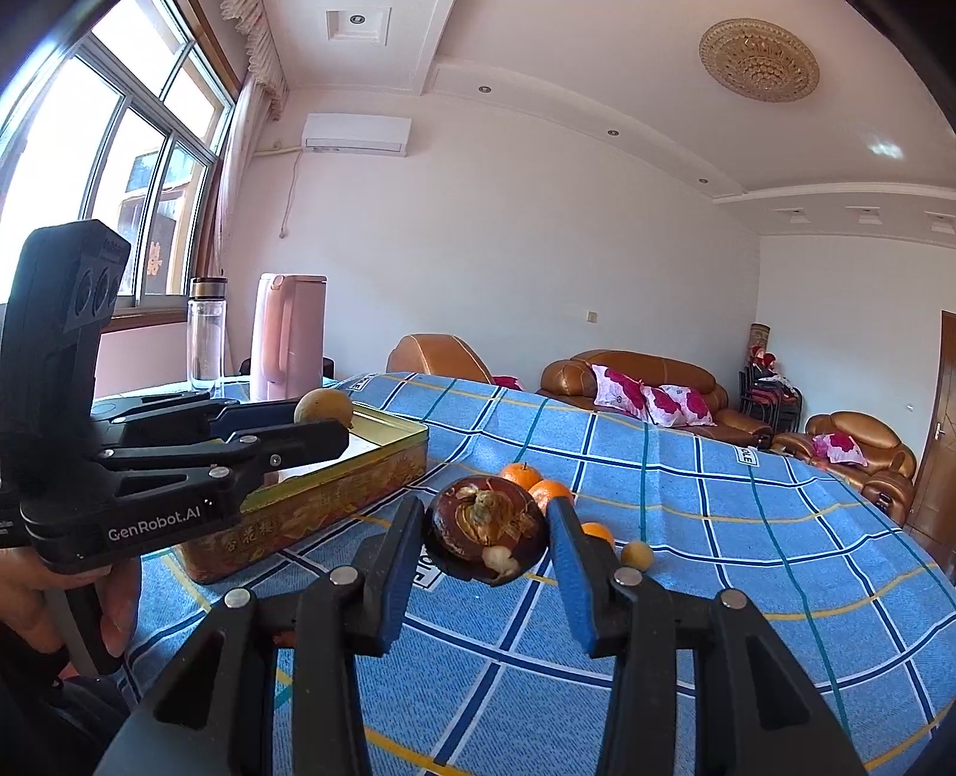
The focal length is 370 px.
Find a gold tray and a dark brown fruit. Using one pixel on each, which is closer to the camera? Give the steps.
Gold tray: at (383, 459), depth ≈ 32.2 cm
Dark brown fruit: at (486, 532), depth ≈ 10.5 cm
Comparison: 10.5 < 32.2
Answer: dark brown fruit
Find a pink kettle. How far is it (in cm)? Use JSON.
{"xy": [290, 302], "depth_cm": 48.9}
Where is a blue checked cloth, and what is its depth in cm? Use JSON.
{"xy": [486, 685], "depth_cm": 14.8}
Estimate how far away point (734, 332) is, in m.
3.48
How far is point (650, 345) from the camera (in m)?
3.17
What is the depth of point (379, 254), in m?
2.40
